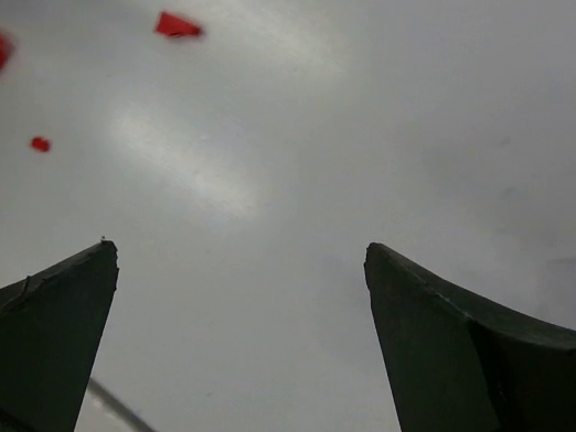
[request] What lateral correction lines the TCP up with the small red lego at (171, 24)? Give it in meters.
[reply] 0.07 m left
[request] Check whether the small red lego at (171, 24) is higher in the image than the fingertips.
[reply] yes
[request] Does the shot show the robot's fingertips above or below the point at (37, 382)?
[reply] above
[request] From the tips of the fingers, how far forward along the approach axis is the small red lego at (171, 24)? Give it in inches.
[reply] 10 in
